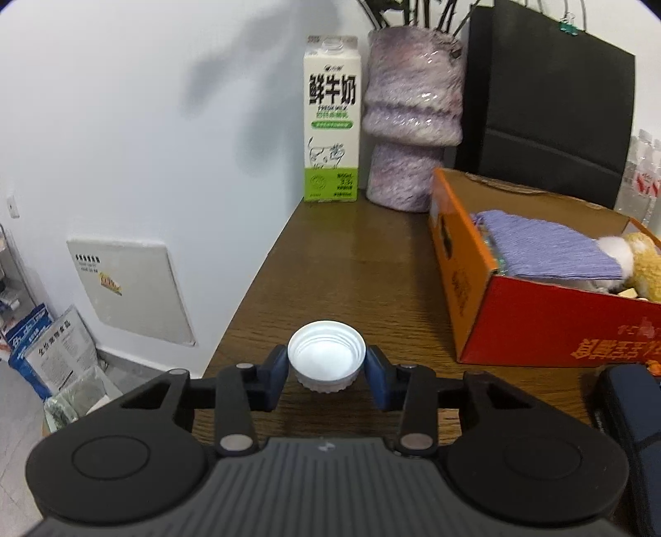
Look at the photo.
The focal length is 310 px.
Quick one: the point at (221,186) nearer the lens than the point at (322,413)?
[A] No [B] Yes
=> A
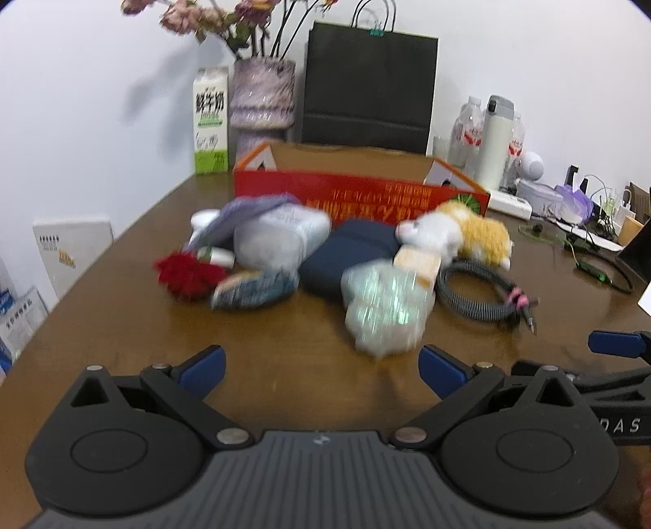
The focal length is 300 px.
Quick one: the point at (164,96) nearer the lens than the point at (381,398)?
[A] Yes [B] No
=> B
